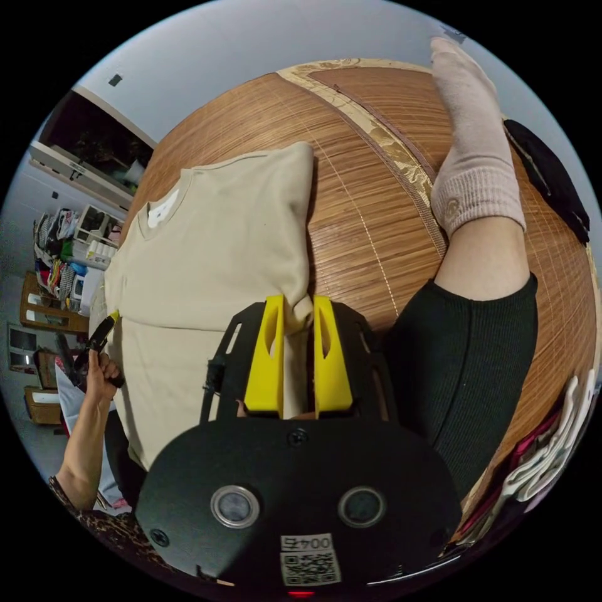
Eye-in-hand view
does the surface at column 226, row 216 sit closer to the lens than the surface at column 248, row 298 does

no

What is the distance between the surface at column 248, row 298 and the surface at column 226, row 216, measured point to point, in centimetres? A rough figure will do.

13 centimeters

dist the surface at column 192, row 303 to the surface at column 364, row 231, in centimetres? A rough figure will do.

24 centimeters

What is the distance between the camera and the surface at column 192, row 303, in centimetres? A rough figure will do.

22 centimeters

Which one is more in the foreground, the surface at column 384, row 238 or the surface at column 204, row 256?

the surface at column 384, row 238

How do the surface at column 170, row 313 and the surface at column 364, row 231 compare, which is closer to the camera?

the surface at column 364, row 231

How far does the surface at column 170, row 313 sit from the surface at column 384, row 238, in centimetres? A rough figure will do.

32 centimeters

